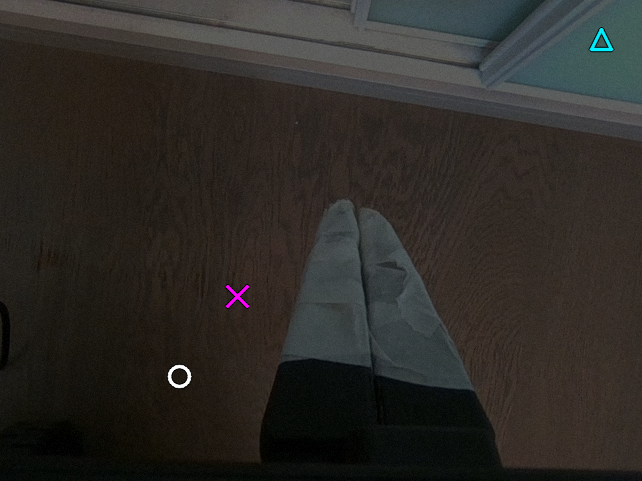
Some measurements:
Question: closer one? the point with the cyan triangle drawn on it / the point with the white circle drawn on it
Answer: the point with the cyan triangle drawn on it

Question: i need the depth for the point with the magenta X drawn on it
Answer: 57.4 cm

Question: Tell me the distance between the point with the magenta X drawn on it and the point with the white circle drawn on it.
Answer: 13.7 cm

